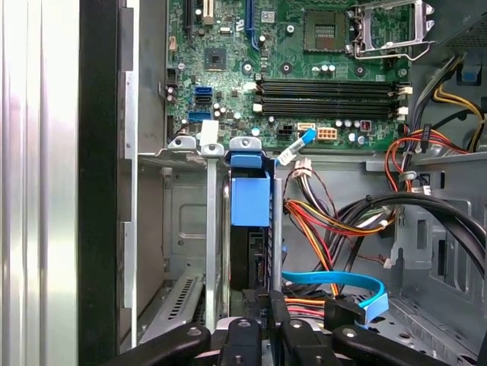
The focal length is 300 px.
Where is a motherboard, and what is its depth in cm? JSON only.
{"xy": [264, 68], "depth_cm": 30.1}
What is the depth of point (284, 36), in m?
0.302
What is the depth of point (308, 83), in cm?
29.8
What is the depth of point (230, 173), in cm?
17.0
